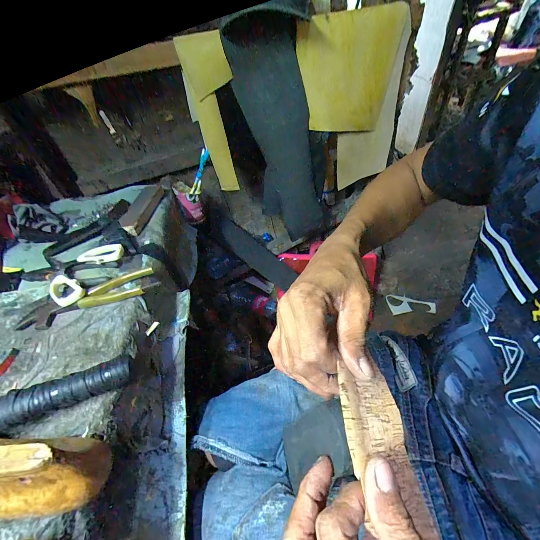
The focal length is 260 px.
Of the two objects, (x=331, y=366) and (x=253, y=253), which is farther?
(x=253, y=253)

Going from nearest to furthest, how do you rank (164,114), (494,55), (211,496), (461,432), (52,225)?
(461,432)
(211,496)
(52,225)
(164,114)
(494,55)

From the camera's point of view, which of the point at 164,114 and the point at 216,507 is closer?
the point at 216,507

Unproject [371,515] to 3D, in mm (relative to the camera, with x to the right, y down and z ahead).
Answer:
(61, 148, 156)

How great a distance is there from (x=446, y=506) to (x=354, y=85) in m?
0.705

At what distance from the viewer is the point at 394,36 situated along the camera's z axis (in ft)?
1.701

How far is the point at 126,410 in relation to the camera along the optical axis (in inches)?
12.49

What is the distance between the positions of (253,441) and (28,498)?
0.227 metres

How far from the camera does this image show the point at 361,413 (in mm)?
193

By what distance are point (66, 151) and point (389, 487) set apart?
0.912 metres

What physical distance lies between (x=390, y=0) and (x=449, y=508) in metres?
0.803

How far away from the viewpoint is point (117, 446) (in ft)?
0.946

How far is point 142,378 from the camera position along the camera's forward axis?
359 millimetres

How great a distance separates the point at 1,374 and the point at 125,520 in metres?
0.238

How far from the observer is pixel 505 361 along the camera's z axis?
0.246m

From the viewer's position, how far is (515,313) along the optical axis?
0.222 m

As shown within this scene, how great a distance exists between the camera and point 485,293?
0.844ft

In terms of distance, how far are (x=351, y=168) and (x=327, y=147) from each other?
0.108 m

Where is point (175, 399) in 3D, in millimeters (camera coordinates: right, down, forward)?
(-141, 193, 386)

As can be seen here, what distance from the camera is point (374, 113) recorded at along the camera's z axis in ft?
1.999

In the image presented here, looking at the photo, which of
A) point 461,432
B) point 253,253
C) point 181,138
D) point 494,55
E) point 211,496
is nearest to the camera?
point 461,432

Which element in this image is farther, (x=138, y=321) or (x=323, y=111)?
(x=323, y=111)

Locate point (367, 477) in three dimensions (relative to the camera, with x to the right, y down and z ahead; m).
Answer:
(0.062, 0.133, 0.166)
